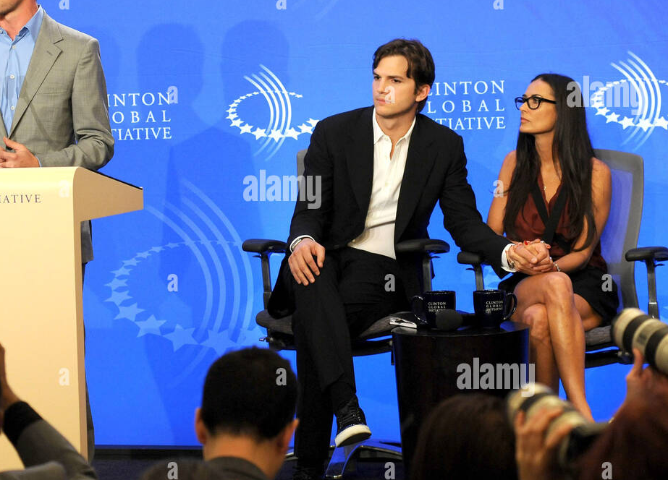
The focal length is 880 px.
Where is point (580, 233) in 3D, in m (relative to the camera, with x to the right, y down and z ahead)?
(0.93, -0.03, 3.39)

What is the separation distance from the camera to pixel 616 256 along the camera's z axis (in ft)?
11.4

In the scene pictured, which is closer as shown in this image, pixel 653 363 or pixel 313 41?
pixel 653 363

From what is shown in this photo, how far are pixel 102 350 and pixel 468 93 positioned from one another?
215 cm

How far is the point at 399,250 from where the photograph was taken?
3312 mm

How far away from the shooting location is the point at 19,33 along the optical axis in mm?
3020

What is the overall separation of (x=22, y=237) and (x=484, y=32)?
2663 mm

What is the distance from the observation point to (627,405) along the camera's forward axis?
45.2 inches

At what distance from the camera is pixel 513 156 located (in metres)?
3.56

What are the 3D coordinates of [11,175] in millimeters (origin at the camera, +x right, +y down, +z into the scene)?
(-796, -160, 2142)

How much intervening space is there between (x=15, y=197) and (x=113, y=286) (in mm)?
2216

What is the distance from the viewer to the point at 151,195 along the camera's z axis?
14.1 ft

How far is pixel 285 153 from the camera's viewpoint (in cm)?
424

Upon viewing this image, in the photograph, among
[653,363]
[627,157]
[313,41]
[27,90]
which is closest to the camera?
[653,363]

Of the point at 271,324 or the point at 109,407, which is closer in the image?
the point at 271,324

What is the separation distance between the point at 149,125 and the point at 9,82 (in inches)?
51.2

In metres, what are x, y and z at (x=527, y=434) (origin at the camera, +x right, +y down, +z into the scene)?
(0.26, 0.26, 1.21)

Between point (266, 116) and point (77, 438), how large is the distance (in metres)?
2.41

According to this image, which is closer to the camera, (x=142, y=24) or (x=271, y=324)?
(x=271, y=324)

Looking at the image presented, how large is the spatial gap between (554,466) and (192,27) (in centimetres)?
346

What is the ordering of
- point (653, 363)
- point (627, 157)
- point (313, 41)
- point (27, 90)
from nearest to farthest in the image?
point (653, 363)
point (27, 90)
point (627, 157)
point (313, 41)

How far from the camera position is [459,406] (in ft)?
4.12

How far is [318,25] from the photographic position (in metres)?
4.20
